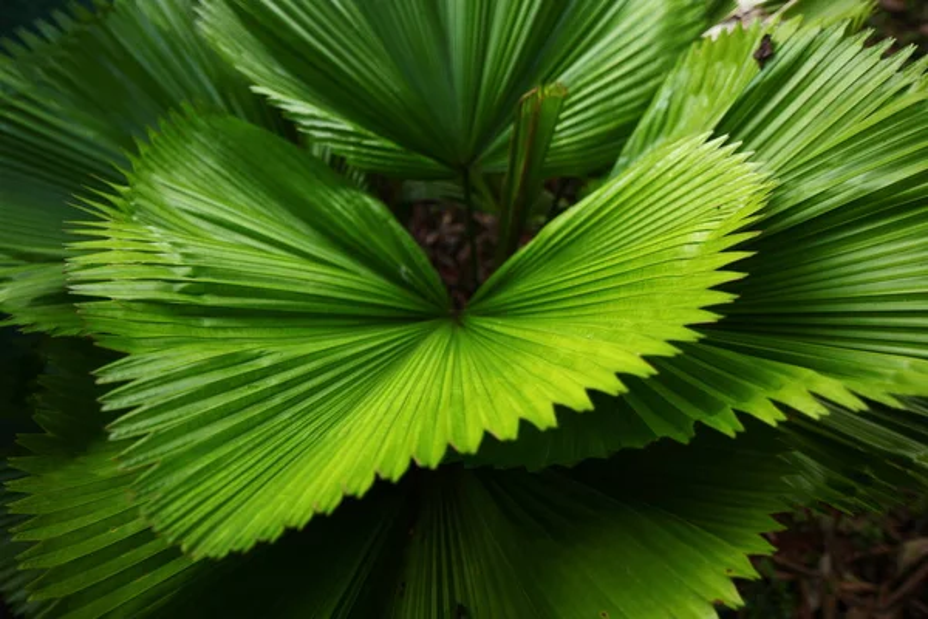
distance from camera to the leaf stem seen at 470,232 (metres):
1.04
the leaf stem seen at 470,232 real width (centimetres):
1
